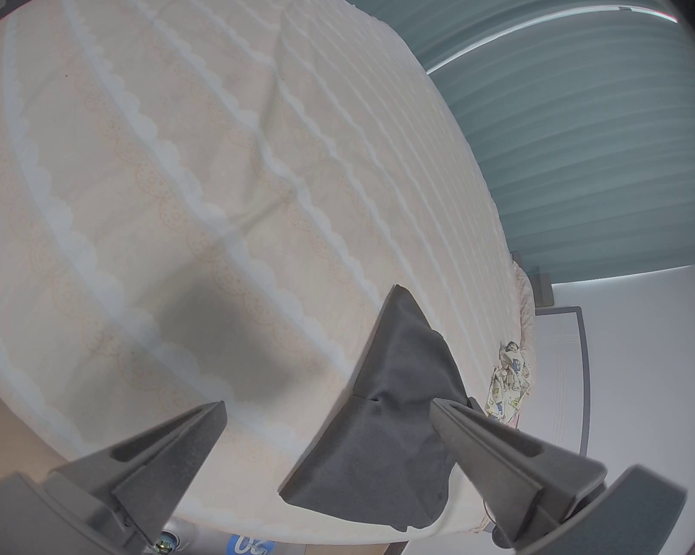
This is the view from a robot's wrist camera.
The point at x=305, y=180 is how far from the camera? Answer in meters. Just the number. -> 0.190
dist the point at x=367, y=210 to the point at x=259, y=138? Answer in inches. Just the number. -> 5.2
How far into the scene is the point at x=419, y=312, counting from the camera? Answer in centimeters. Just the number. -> 26.4
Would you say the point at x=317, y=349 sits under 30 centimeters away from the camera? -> yep
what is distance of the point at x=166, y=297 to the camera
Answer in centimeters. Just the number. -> 10.1
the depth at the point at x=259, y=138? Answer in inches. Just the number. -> 6.4
